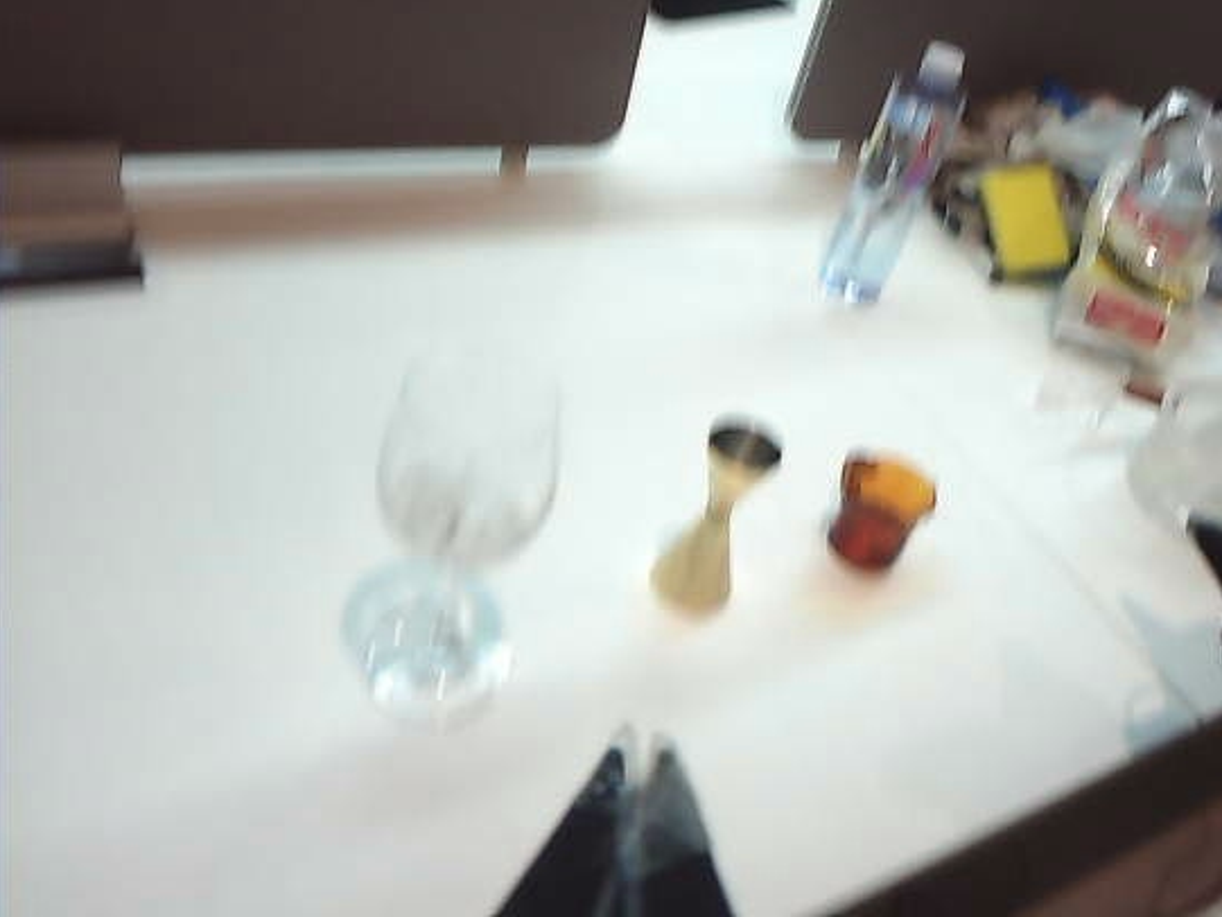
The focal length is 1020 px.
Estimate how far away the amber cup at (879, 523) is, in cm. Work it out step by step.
Actual size: about 7.6 cm
Endpoints: (869, 571), (895, 458)
Apparent size = sqrt((895 - 869)^2 + (571 - 458)^2) = 116 px
Distance from the camera = focal length * actual size / apparent size = 1020 * 7.6 / 116 = 66.8 cm
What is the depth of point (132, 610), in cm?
52.6
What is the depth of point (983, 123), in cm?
112.9
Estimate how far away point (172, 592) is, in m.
0.54
